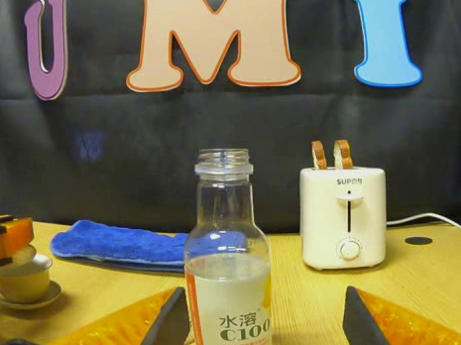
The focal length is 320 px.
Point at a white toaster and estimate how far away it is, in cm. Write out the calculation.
Position in the image: (341, 216)
Edge pixels: (299, 205), (387, 205)
Size in pixels = 387 - 299 = 88 px
Real size ≈ 12.6 cm
Depth = focal length * real size / size in pixels = 320 * 12.6 / 88 = 45.8 cm
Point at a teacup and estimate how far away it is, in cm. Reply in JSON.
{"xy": [22, 281], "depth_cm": 23.1}
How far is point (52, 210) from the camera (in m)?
0.643
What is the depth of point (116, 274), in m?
0.395
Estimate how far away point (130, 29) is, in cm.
61.8
